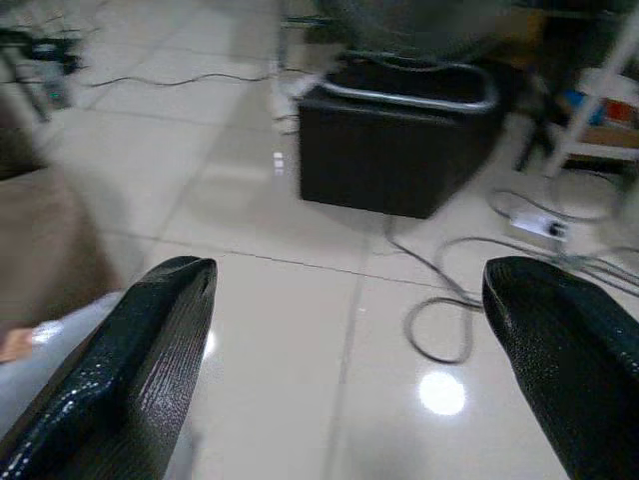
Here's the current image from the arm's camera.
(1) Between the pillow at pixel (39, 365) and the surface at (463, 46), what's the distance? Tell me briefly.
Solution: roughly 0.900 m
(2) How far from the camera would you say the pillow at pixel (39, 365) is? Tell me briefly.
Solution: Looks like 0.452 m.
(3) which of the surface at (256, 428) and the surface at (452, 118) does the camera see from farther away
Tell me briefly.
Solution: Probably the surface at (452, 118).
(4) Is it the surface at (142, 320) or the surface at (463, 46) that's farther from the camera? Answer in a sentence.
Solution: That's the surface at (463, 46).
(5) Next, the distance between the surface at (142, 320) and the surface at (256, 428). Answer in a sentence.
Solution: I'd say 0.766 m.
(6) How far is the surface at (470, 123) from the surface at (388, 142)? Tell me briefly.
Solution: Around 0.179 m.
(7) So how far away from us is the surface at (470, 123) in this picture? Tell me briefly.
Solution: 0.880 m.
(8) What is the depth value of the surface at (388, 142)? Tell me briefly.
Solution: Maybe 0.923 m.
